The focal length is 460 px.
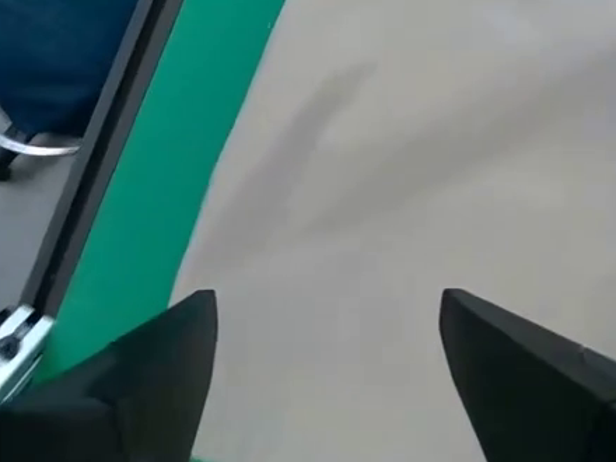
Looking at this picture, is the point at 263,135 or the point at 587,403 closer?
the point at 587,403

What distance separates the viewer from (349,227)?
197 mm

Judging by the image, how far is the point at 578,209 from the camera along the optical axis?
0.193 metres

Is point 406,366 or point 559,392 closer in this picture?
point 559,392

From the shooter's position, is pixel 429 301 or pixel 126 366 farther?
pixel 429 301

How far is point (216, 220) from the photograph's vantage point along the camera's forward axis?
0.200 metres

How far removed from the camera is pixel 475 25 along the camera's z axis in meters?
0.194

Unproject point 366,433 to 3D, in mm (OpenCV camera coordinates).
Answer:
(25, 88, 196)

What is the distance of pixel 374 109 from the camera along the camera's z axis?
196 millimetres

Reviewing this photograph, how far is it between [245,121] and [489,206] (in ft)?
0.362

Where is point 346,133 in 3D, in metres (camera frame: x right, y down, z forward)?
(0.016, -0.042, 0.197)

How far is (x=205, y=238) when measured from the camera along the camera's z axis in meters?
0.200

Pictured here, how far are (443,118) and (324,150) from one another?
52mm

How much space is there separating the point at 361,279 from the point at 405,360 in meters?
0.039

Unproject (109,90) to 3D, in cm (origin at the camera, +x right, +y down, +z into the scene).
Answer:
(-8.9, -6.3, 20.0)

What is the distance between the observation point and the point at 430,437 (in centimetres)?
19.5

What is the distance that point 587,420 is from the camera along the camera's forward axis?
0.214 ft

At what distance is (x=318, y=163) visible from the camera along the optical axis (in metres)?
0.197

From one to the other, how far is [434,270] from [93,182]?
6.13 inches

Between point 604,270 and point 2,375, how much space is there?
0.844 ft
